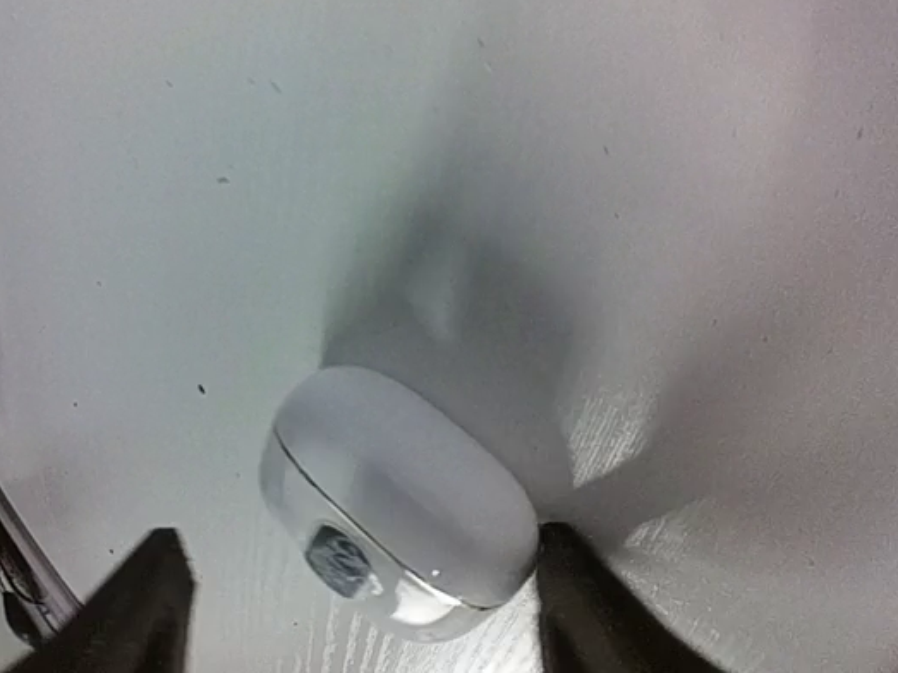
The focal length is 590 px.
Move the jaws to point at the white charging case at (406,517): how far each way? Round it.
1 centimeter right; 2 centimeters up.
